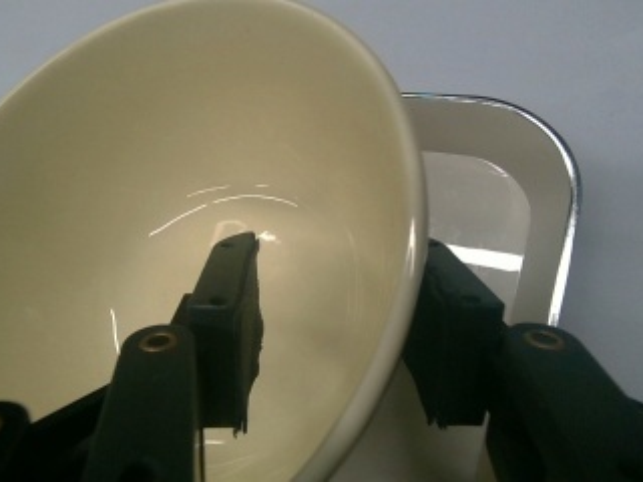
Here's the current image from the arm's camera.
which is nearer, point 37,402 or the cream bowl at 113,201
point 37,402

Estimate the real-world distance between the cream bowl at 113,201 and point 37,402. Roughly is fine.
6 cm

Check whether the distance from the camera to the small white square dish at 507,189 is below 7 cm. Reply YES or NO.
NO

